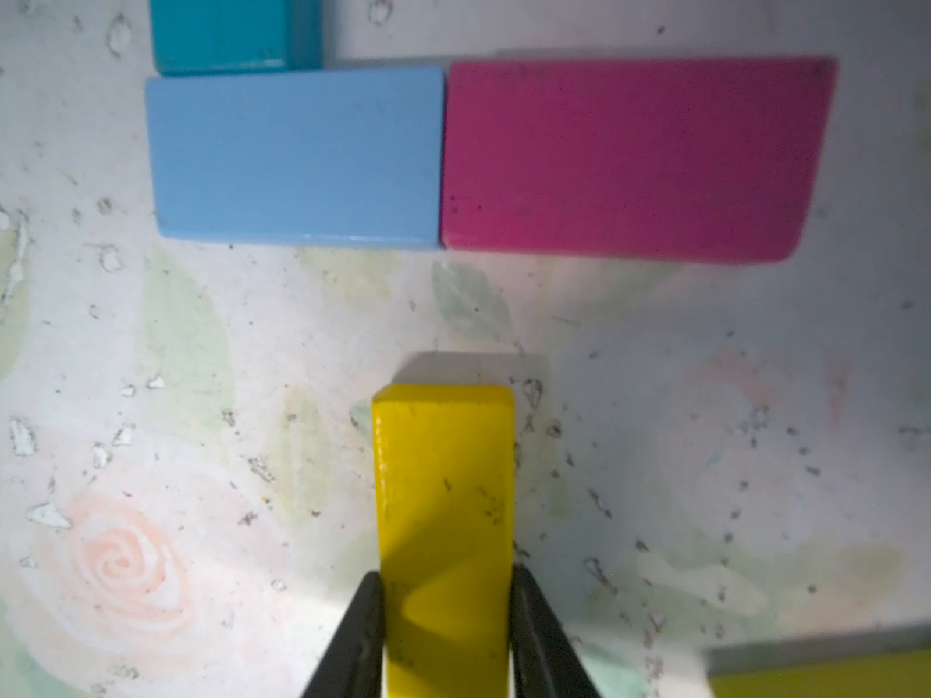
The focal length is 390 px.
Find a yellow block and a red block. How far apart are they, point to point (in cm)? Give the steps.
Yellow block: pixel (440, 427), depth ≈ 7.9 cm
Red block: pixel (623, 158), depth ≈ 6.5 cm
Gap in the image plane ≈ 5.3 cm
Depth gap = 7.9 − 6.5 = 1.4 cm
Total distance = √(gap in the image plane² + depth gap²) = √(5.3² + 1.4²) = 5.5 cm
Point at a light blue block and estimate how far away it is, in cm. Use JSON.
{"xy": [293, 158], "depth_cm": 7.3}
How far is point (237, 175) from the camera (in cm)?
7.5
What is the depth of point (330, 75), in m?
0.069
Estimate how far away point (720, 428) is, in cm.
8.3
